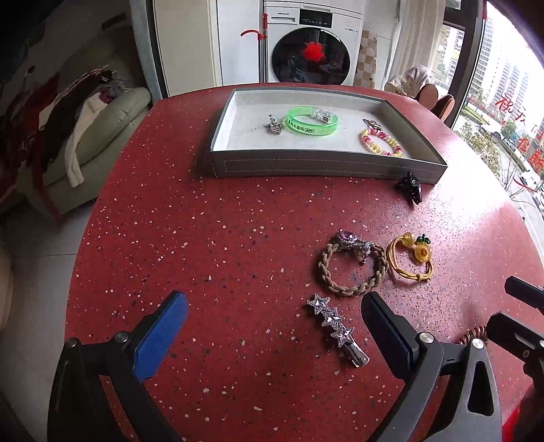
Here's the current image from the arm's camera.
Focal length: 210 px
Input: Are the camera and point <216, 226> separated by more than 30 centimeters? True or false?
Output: false
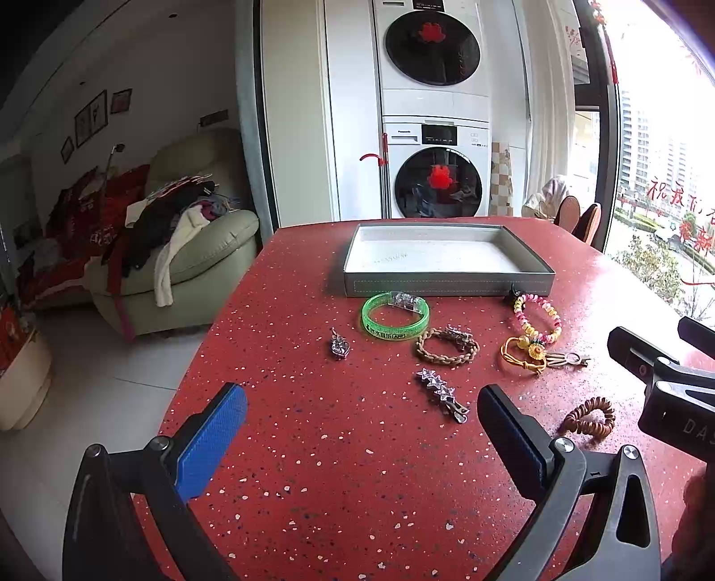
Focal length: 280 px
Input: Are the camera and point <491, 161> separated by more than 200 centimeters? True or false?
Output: false
